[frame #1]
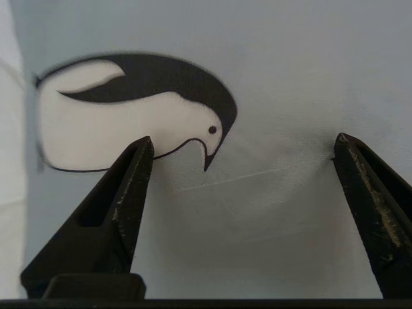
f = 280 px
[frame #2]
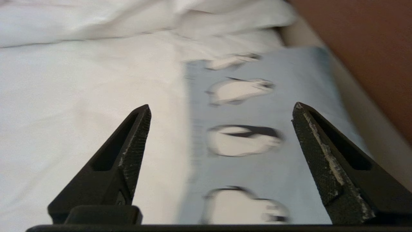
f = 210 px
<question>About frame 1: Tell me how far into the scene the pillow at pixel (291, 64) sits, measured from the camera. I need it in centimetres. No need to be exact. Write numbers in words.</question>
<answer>Fourteen centimetres.</answer>
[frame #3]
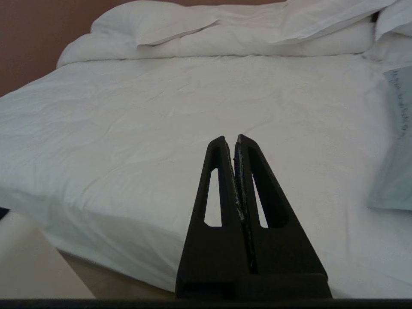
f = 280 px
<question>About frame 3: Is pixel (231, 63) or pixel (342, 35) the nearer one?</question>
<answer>Pixel (342, 35).</answer>
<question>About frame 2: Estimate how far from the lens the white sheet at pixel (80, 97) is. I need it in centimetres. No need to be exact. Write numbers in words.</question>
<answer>Sixty-six centimetres.</answer>
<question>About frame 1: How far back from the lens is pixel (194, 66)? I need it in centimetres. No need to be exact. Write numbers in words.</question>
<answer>Fifteen centimetres.</answer>
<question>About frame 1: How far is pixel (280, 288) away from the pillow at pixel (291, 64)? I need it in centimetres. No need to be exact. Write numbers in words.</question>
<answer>Eleven centimetres.</answer>
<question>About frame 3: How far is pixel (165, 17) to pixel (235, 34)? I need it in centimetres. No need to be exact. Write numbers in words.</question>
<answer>Thirty-eight centimetres.</answer>
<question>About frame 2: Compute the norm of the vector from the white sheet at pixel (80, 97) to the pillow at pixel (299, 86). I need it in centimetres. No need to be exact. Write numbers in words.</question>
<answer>Sixty-three centimetres.</answer>
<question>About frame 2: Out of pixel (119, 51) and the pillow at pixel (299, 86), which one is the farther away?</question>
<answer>Pixel (119, 51).</answer>
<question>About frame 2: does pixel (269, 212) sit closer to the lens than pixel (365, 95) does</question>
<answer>Yes.</answer>
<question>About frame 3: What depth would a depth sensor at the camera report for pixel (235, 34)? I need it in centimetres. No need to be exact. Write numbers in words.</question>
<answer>One hundred twenty-nine centimetres.</answer>
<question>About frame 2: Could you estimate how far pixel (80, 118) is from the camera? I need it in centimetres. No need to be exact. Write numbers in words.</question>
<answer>Sixty centimetres.</answer>
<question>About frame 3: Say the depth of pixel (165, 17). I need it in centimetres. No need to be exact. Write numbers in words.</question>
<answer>One hundred forty-one centimetres.</answer>
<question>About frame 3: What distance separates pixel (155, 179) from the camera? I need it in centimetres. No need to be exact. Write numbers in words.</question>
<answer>Seventy centimetres.</answer>
